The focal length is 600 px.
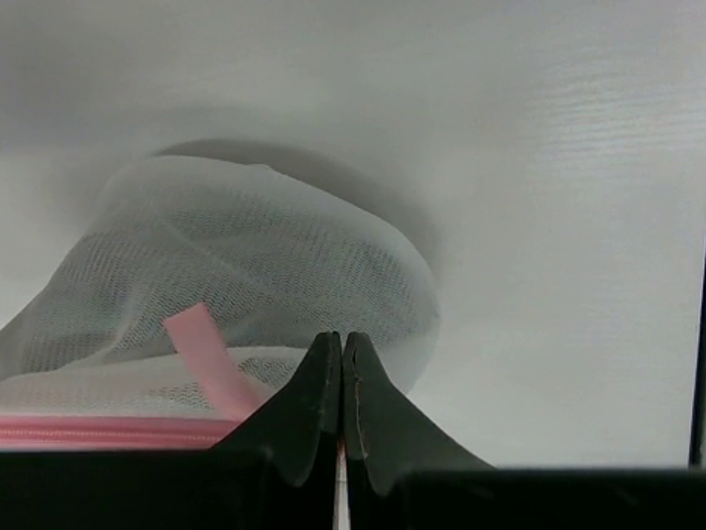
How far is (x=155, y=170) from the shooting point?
0.813 ft

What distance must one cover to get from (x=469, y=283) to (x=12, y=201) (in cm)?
23.6

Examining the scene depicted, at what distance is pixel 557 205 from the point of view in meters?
0.21

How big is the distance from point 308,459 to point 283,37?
0.539 ft

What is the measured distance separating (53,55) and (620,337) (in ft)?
0.85

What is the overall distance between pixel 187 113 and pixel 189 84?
0.01m

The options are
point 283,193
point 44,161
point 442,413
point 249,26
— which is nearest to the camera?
point 249,26

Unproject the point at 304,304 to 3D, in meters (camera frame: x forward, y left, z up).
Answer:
(0.206, 0.017, -0.014)

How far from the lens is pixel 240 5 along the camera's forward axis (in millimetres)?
197

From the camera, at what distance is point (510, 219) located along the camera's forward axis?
0.23m

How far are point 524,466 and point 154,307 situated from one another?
0.18 m

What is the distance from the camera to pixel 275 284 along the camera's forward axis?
8.20 inches

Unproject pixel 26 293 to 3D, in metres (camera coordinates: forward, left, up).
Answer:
(0.363, 0.204, -0.018)

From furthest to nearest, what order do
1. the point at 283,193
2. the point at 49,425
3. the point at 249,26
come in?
1. the point at 283,193
2. the point at 249,26
3. the point at 49,425

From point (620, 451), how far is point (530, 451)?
45 millimetres

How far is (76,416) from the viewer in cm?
15.8

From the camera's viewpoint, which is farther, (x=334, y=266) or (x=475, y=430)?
(x=475, y=430)

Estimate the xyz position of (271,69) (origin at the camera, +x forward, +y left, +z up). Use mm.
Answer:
(210, 29, 69)

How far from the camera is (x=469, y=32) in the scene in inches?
7.18

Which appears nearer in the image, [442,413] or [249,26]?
[249,26]

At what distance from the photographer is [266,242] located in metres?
0.22

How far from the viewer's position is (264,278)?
209mm

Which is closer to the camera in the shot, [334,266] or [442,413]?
[334,266]
